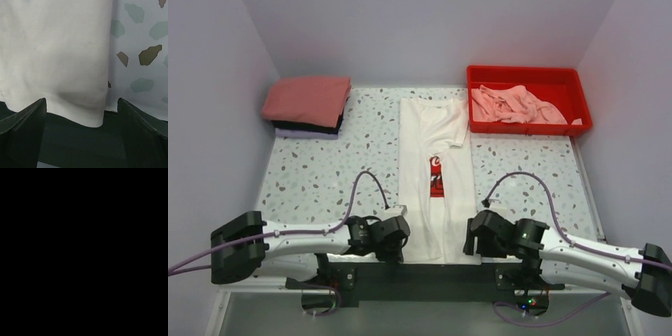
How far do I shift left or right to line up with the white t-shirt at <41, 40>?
Left by 0.036 m.
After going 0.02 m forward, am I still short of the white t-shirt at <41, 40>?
Yes.
